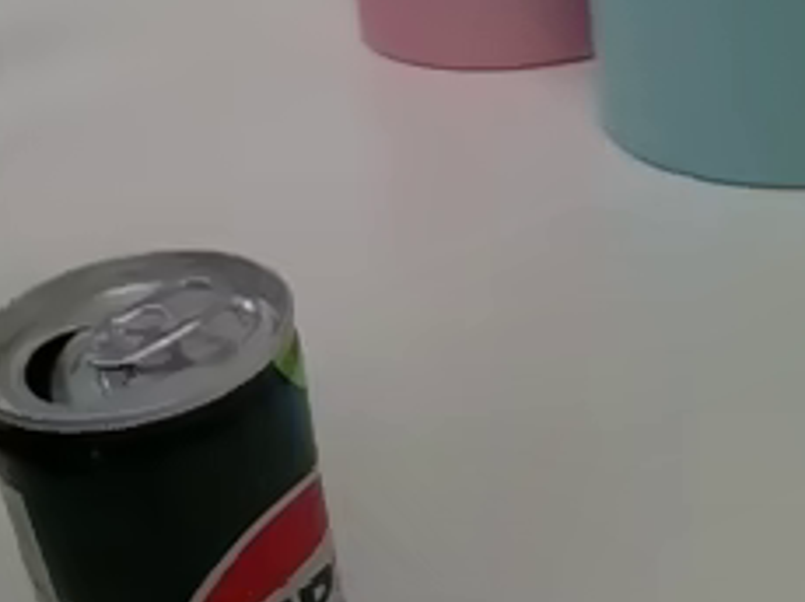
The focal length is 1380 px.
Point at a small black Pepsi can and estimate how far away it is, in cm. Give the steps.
Location: (187, 565)
Edge pixels: (37, 596), (329, 538)
Span in pixels = √((329 − 37)² + (596 − 538)²) = 298 px
Actual span ≈ 4.9 cm
Depth = focal length × actual span ÷ span in pixels = 1380 × 4.9 ÷ 298 = 22.7 cm
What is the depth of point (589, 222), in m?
0.458
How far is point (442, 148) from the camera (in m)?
0.524
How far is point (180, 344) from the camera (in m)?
0.217
